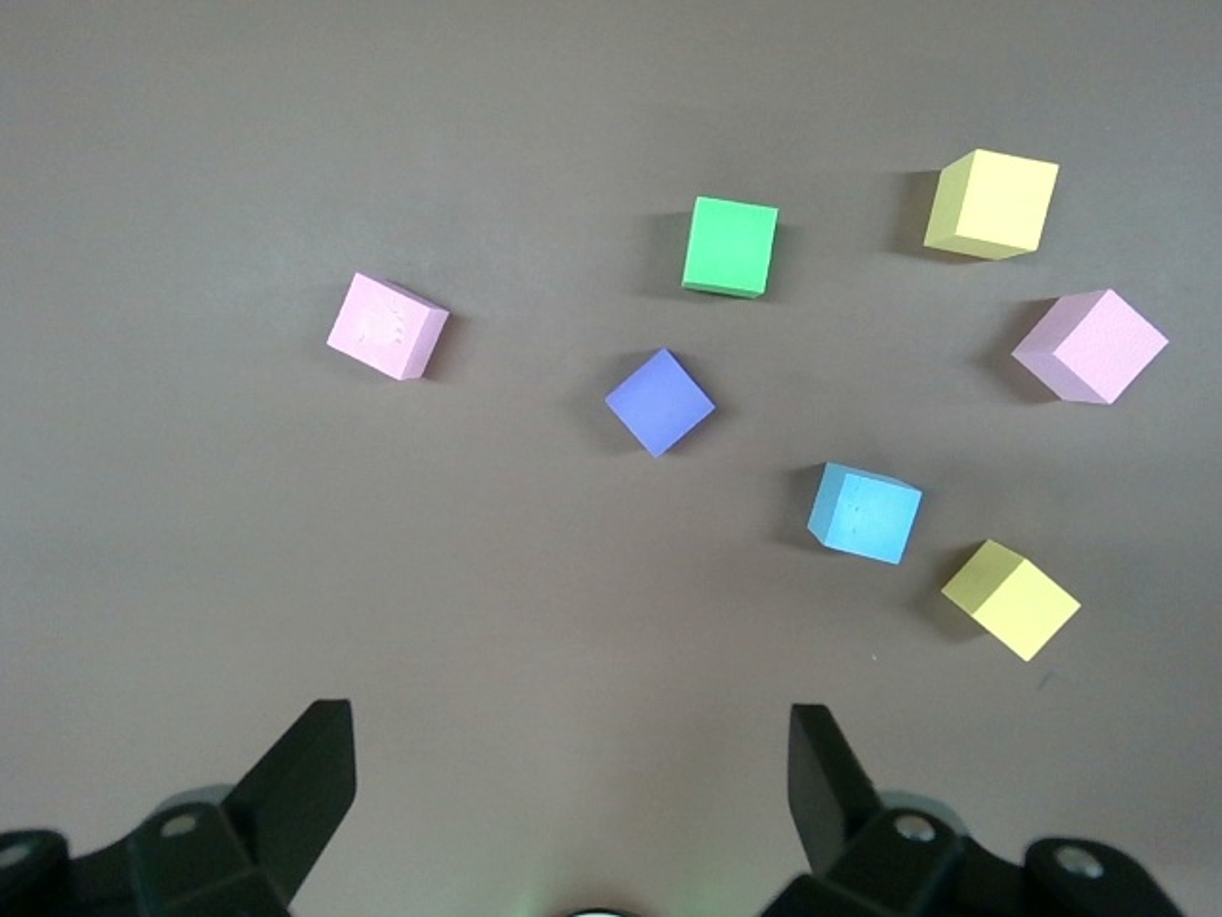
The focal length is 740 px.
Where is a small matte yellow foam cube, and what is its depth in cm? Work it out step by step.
Position in the image: (999, 587)
Edge pixels: (987, 627), (1035, 568)
Size in pixels = √((1035 − 987)² + (627 − 568)²) = 76 px
Actual size ≈ 5.8 cm
Depth = focal length × actual size ÷ size in pixels = 740 × 5.8 ÷ 76 = 56.5 cm
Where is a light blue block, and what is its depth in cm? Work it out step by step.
Position in the image: (863, 514)
Edge pixels: (816, 500), (912, 527)
Size in pixels = √((912 − 816)² + (527 − 500)²) = 100 px
Actual size ≈ 7.5 cm
Depth = focal length × actual size ÷ size in pixels = 740 × 7.5 ÷ 100 = 55.5 cm
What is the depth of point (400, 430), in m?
0.631
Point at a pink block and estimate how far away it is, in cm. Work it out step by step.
Position in the image: (388, 329)
Edge pixels: (342, 309), (432, 349)
Size in pixels = √((432 − 342)² + (349 − 309)²) = 98 px
Actual size ≈ 7.3 cm
Depth = focal length × actual size ÷ size in pixels = 740 × 7.3 ÷ 98 = 55.1 cm
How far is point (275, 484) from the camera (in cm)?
64.2
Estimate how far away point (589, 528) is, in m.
0.638
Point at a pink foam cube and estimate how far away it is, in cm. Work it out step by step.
Position in the image: (1089, 348)
Edge pixels: (1050, 311), (1129, 381)
Size in pixels = √((1129 − 1050)² + (381 − 311)²) = 106 px
Actual size ≈ 7.8 cm
Depth = focal length × actual size ÷ size in pixels = 740 × 7.8 ÷ 106 = 54.5 cm
